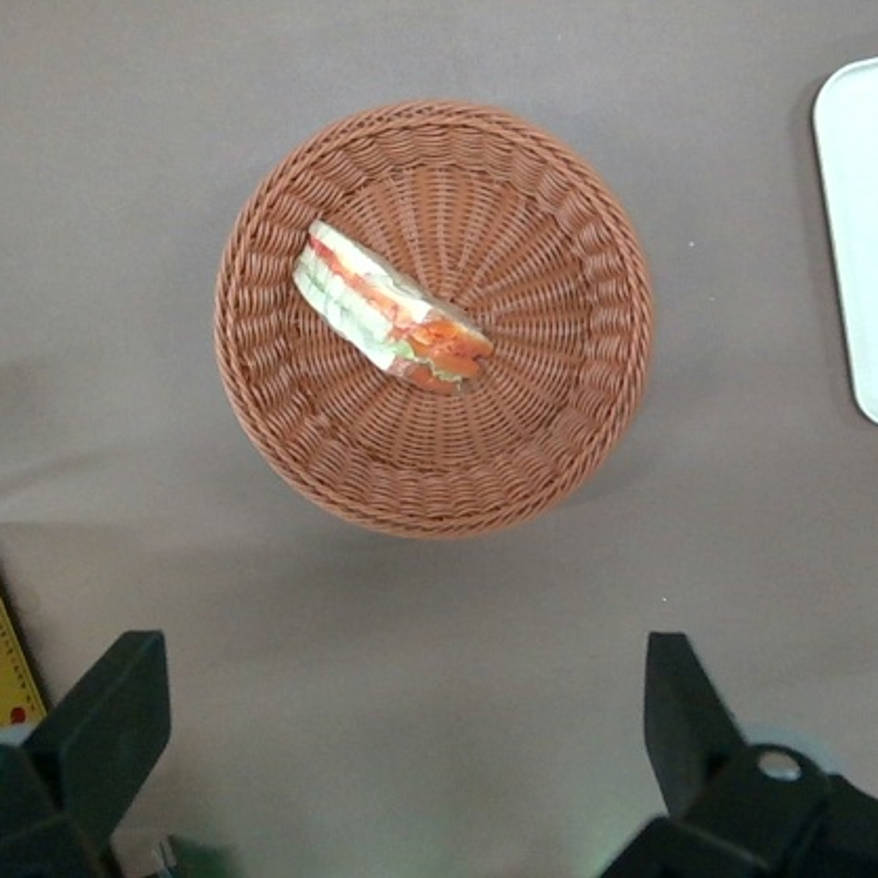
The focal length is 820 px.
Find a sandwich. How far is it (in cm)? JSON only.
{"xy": [393, 309], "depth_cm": 47.7}
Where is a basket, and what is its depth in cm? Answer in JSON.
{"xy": [276, 398], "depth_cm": 57.3}
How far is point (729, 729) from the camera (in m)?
0.115
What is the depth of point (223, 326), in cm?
54.4
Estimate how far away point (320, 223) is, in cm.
55.8
